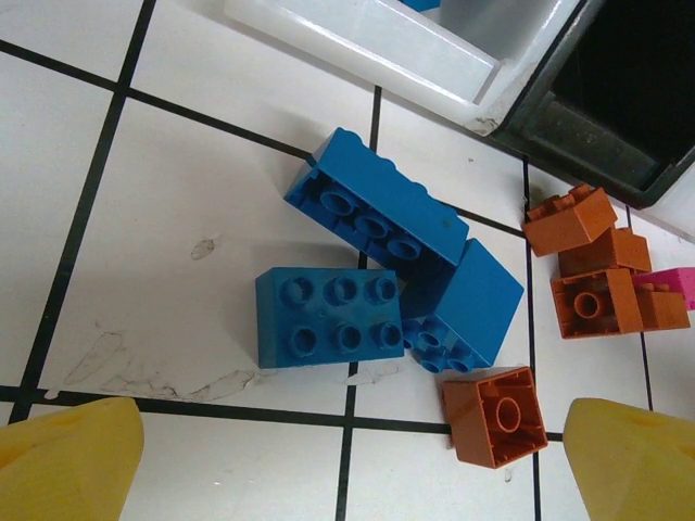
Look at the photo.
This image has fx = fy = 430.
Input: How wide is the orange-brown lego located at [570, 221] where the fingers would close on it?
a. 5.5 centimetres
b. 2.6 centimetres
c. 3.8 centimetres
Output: b. 2.6 centimetres
